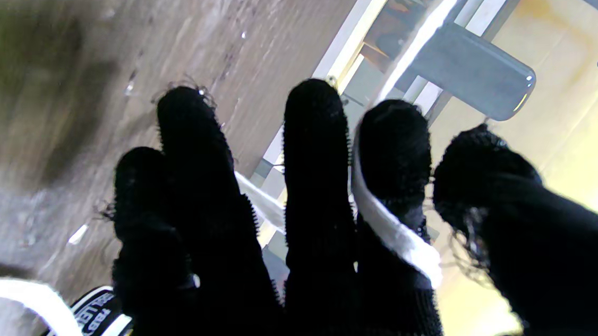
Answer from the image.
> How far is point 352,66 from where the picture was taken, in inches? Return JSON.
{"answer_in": 19.2}
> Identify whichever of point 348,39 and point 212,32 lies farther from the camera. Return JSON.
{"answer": "point 348,39"}
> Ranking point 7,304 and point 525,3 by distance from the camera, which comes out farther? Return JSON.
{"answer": "point 525,3"}
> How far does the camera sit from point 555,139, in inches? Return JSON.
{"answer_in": 19.3}
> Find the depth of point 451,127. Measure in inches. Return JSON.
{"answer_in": 19.2}
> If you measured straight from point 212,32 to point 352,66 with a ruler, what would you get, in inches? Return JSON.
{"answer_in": 15.3}
